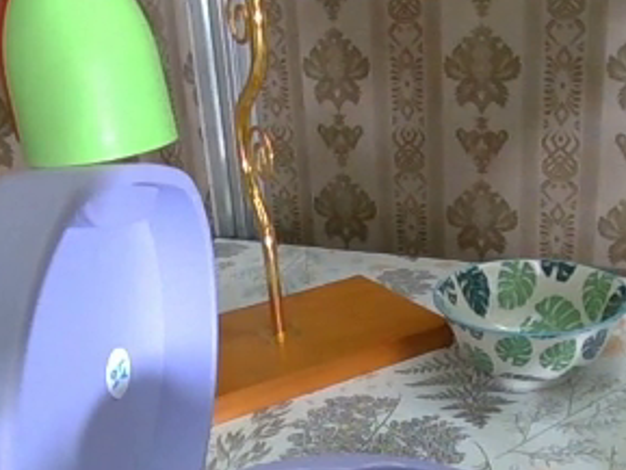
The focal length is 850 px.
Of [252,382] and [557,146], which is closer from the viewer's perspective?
[252,382]

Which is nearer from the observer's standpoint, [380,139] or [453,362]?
[453,362]

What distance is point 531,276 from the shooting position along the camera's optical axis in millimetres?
576

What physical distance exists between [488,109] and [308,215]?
22.0cm

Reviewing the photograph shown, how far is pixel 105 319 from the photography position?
90 millimetres

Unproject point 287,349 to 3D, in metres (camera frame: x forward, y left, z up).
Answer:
(0.564, 0.017, -0.078)

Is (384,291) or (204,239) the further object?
(384,291)

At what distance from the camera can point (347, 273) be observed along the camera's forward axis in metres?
0.742

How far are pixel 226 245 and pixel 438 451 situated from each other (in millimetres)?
427

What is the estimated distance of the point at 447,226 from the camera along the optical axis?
808 millimetres

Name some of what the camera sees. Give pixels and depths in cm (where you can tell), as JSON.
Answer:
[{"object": "gold rack", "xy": [256, 53], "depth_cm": 50.9}, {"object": "leaf-pattern bowl", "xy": [531, 315]}, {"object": "green glass", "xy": [89, 42]}]

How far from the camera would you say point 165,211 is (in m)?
0.097

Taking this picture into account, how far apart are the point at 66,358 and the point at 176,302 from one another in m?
0.024

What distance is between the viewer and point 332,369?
54.5 centimetres

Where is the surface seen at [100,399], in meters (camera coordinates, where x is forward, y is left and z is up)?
(0.087, 0.022, -0.017)

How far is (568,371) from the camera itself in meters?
0.536

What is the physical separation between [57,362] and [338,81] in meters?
0.757

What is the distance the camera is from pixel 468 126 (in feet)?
2.526
